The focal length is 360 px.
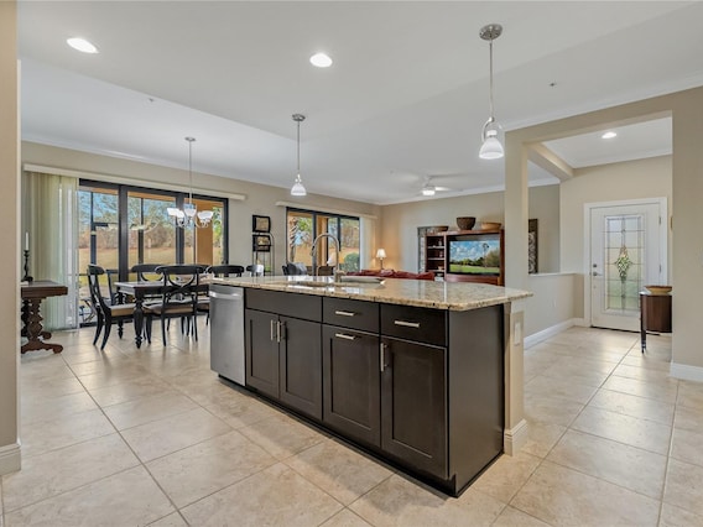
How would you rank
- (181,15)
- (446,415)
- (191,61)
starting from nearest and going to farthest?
(446,415)
(181,15)
(191,61)

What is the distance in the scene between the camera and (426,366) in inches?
63.3

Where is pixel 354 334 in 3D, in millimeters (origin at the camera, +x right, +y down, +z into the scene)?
(20, 383, 1925)

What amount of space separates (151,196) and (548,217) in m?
7.34

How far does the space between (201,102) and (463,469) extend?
3.58m

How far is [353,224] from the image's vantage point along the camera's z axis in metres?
9.87

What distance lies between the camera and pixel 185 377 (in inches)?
129

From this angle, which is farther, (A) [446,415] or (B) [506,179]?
(B) [506,179]

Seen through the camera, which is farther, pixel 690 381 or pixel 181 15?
pixel 690 381

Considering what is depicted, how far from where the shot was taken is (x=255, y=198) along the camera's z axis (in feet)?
24.3

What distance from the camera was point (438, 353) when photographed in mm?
1560

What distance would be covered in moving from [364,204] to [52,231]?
262 inches

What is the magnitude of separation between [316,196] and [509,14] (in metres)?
6.83

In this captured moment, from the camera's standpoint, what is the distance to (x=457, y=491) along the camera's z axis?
1592 millimetres

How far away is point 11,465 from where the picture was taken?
1.86 metres

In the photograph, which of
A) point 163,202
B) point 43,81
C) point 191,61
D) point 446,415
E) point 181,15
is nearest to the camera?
point 446,415

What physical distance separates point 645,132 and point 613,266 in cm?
201

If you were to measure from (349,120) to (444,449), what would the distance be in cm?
331

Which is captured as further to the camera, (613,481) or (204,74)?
(204,74)

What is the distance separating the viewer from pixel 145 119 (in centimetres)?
427

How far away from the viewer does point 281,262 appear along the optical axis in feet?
26.0

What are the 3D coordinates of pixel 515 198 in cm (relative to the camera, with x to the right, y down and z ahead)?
(181, -72, 384)

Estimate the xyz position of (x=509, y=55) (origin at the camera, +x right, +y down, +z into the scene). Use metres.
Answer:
(1.13, -1.49, 2.49)
